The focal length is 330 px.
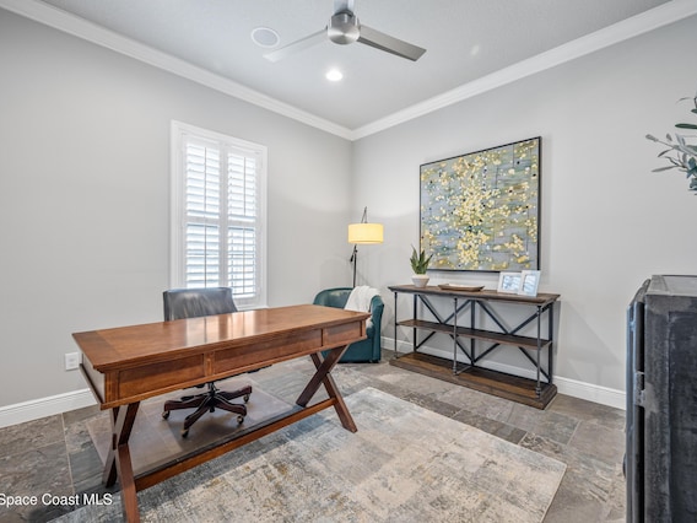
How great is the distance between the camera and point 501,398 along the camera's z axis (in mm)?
2900

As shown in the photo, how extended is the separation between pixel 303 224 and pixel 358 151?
57.1 inches

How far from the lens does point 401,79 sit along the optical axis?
11.3ft

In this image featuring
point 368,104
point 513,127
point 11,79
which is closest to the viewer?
point 11,79

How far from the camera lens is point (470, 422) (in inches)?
97.5

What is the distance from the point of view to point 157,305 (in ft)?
10.0

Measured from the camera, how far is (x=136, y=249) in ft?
9.59

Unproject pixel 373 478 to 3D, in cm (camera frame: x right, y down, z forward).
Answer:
(14, 120, 184)

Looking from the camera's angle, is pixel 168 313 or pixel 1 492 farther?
pixel 168 313

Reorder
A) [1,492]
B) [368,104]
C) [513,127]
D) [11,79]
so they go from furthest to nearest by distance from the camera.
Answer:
1. [368,104]
2. [513,127]
3. [11,79]
4. [1,492]

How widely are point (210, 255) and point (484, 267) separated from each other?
9.34 feet

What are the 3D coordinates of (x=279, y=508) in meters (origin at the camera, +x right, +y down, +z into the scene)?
(-0.34, 1.21, 1.61)

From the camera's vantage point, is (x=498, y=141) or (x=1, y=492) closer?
(x=1, y=492)

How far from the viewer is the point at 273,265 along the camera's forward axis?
3.98m

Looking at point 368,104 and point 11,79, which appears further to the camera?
point 368,104

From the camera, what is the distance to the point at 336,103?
158 inches

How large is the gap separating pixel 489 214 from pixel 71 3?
3.92 meters

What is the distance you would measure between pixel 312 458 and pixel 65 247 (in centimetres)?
248

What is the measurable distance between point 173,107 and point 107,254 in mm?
1522

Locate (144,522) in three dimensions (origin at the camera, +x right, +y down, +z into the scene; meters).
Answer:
(-0.95, 1.22, 1.52)

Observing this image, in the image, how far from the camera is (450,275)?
3.78 metres

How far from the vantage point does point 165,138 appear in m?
3.08

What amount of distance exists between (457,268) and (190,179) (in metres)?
2.94
